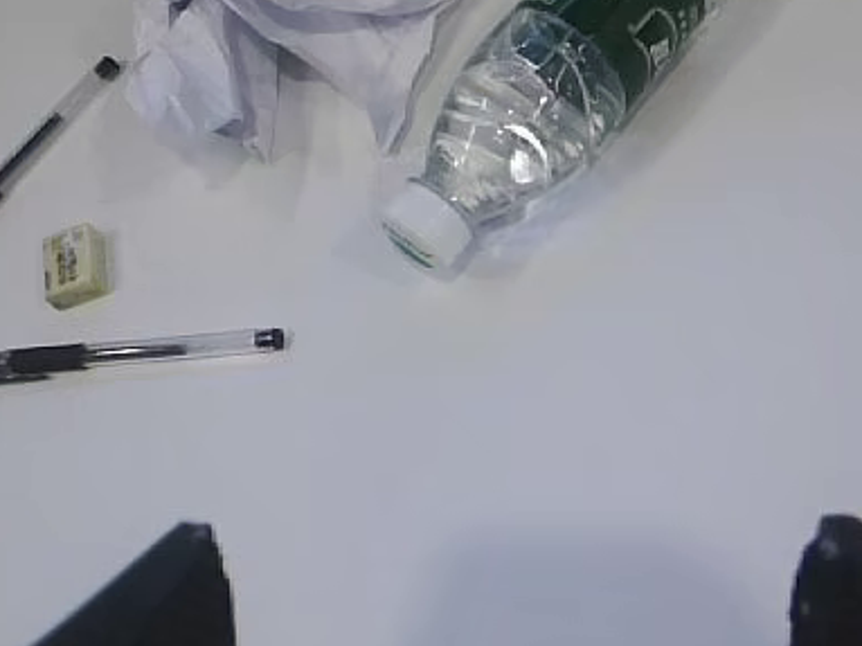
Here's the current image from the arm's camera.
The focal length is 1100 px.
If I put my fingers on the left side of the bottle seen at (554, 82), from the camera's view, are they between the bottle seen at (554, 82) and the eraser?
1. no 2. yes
2
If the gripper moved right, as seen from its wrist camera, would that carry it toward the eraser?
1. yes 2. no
2
